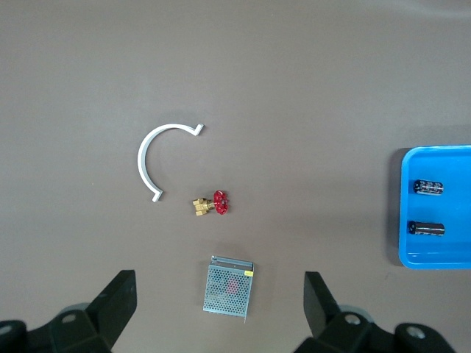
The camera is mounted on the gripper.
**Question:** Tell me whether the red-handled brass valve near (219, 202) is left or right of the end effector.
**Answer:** left

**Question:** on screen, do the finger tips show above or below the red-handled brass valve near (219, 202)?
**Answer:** below

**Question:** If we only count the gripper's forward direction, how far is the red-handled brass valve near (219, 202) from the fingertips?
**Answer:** 43.4 centimetres

